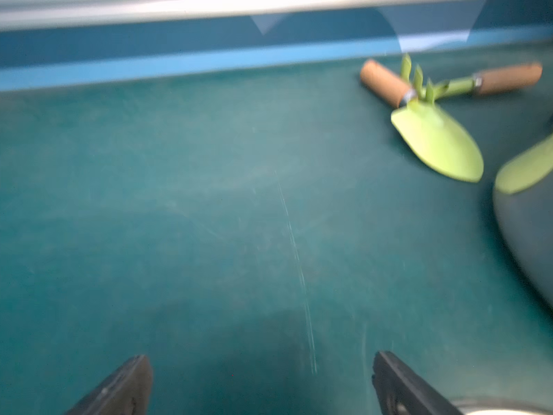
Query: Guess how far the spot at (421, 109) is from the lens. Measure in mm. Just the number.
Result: 260
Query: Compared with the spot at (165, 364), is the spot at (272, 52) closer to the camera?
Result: No
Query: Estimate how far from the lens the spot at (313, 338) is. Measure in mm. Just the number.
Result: 138
